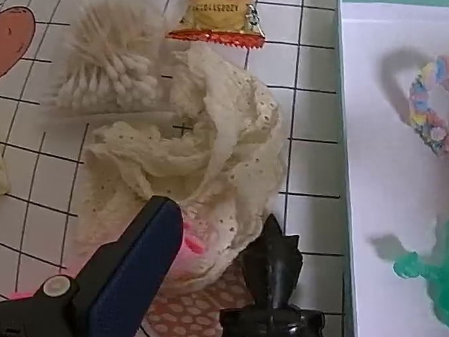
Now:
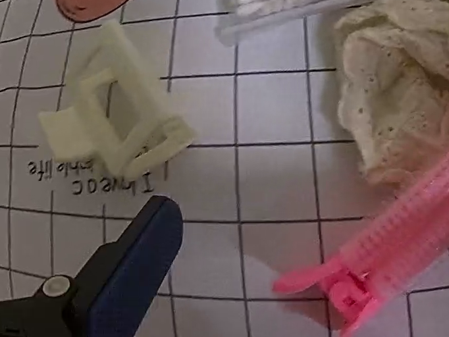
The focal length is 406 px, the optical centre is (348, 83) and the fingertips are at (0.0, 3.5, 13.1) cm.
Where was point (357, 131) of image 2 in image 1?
[81, 215]
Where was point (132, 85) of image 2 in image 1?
out of view
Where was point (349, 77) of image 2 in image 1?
[87, 176]
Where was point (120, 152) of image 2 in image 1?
out of view
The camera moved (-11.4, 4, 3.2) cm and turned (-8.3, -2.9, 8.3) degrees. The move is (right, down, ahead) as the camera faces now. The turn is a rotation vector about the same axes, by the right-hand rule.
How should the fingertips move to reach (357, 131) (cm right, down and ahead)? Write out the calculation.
In image 1: (81, 215)
Lens distortion: too large to triangulate
Depth ≈ 13.9 cm
Right of the camera = (x − centre x) × depth ÷ focal length = (357 − 348) × 13.9 ÷ 406 = 0.3 cm
Down from the camera = (y − centre y) × depth ÷ focal length = (131 − 83) × 13.9 ÷ 406 = 1.6 cm
From the fingertips = (right, down, depth) − fingertips = (0.3, 1.6, 13.9) − (0.0, 3.5, 13.1) = (0.3, -1.9, 0.8) cm
Would the fingertips close on that exact spot? maybe
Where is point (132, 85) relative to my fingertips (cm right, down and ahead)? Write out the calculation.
In image 1: out of view, so can't triangulate
Depth ≈ 12.3 cm
Right of the camera ≈ -7.3 cm
Down from the camera ≈ 0.1 cm
From the fingertips = (right, down, depth) − fingertips = (-7.3, 0.1, 12.3) − (0.0, 3.5, 13.1) = (-7.3, -3.4, -0.8) cm
Would the fingertips close on that exact spot? no
